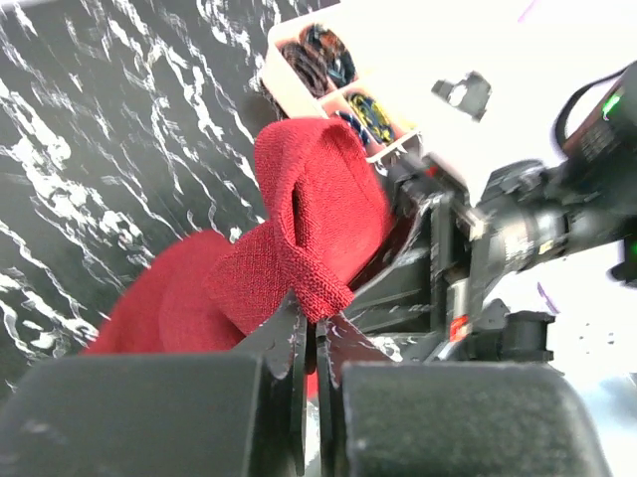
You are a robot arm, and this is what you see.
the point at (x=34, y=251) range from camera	43 cm.
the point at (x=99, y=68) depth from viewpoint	52 cm.
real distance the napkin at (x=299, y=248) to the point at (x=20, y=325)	43 cm.
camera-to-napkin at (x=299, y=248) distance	12 cm.
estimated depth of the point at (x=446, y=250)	21 cm.
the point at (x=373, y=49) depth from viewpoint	66 cm.
